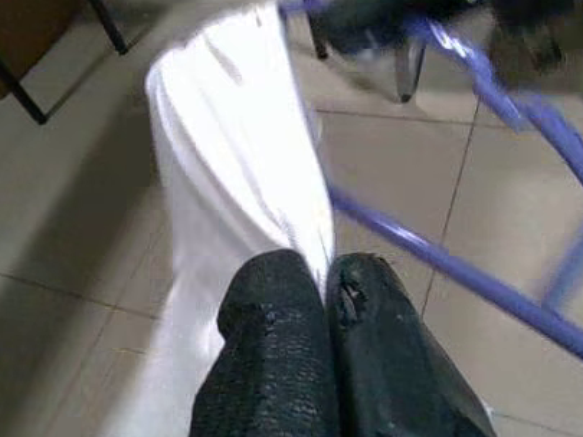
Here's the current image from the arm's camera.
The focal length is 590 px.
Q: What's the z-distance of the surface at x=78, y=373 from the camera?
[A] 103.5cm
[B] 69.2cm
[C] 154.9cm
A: A
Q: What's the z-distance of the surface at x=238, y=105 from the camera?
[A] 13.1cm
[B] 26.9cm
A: A
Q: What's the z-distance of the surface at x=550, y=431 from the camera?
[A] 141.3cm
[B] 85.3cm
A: B
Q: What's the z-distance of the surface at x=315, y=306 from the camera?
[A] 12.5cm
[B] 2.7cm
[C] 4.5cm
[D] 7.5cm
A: D
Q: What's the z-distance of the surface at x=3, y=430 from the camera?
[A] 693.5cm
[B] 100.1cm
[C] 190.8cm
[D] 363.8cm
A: B
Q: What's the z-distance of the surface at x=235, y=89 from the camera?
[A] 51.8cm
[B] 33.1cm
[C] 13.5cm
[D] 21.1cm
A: C
